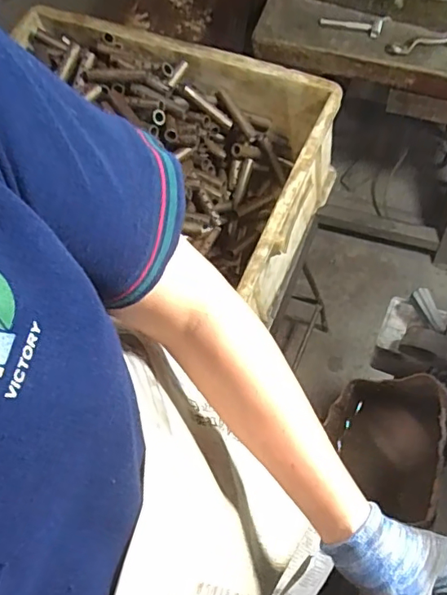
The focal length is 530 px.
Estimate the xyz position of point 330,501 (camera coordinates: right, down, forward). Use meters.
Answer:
(0.079, 0.149, 0.361)

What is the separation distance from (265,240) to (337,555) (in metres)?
0.357

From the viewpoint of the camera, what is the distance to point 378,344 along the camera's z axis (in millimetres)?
714

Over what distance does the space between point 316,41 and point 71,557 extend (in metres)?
0.995

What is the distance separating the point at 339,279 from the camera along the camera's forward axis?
1.509 metres

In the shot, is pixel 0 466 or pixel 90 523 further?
pixel 90 523

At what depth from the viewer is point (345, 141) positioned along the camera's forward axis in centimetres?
185.2

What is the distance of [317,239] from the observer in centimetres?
161.7

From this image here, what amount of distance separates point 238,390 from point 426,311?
1.296 feet

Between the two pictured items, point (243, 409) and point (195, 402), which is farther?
point (195, 402)

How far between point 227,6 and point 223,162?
755 mm

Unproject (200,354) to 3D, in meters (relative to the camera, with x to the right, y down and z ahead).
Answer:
(-0.014, 0.043, 0.374)

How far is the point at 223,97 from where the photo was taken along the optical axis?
2.572 feet

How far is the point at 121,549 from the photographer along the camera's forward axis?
0.922 feet

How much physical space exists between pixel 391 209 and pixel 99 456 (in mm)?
1493

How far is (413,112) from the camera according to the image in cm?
107.8

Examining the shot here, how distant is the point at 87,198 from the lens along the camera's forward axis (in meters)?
0.263

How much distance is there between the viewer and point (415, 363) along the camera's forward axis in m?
0.701

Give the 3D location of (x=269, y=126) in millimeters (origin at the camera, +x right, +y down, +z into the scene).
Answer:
(74, -239, 801)

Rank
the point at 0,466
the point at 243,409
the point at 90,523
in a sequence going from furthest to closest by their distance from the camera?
the point at 243,409
the point at 90,523
the point at 0,466

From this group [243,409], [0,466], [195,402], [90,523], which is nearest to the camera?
[0,466]
